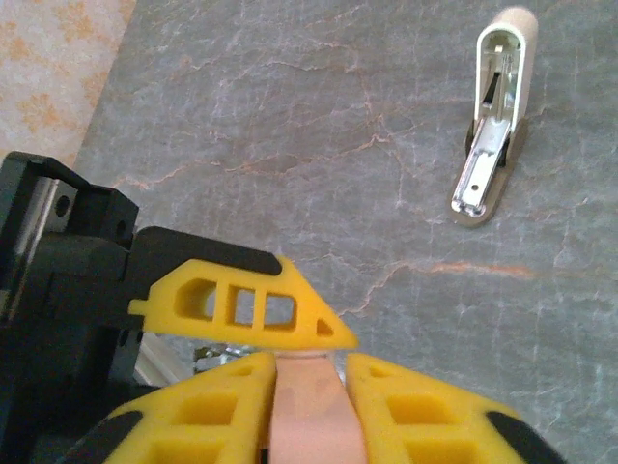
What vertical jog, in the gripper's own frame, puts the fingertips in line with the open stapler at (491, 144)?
The gripper's vertical error to the open stapler at (491, 144), expressed in its own frame, is 2.3 centimetres up.
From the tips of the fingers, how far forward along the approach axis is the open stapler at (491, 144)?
To be level with the open stapler at (491, 144), the gripper must still advance 14.1 centimetres.
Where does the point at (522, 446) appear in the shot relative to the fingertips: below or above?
In the shot, the point at (522, 446) is below the fingertips.
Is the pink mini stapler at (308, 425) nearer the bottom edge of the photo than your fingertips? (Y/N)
Y.
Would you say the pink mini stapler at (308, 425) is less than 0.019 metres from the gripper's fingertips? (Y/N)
N
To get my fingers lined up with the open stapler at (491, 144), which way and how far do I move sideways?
The sideways correction needed to align the end effector with the open stapler at (491, 144) is 9.9 centimetres to the right.
